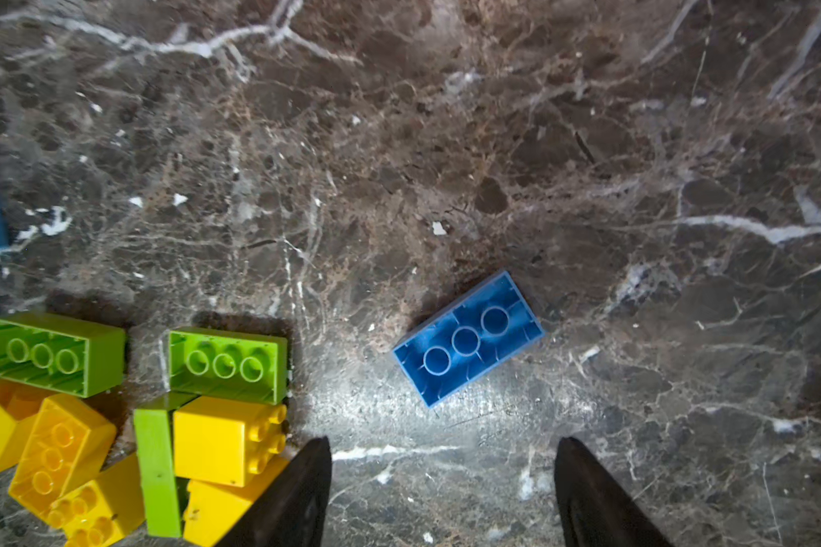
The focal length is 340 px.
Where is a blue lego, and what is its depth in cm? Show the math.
Pixel: (486, 325)
Opposite edges: (408, 376), (525, 301)
Size in pixels = sqrt((525 - 408)^2 + (376 - 301)^2) = 139 px
Real size ≈ 6.4 cm
Depth = focal length * real size / size in pixels = 340 * 6.4 / 139 = 15.7 cm
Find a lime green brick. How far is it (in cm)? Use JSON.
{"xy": [58, 353], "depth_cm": 18.6}
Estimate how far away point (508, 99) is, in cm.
16.6
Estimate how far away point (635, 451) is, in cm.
17.0
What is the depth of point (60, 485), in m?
0.195
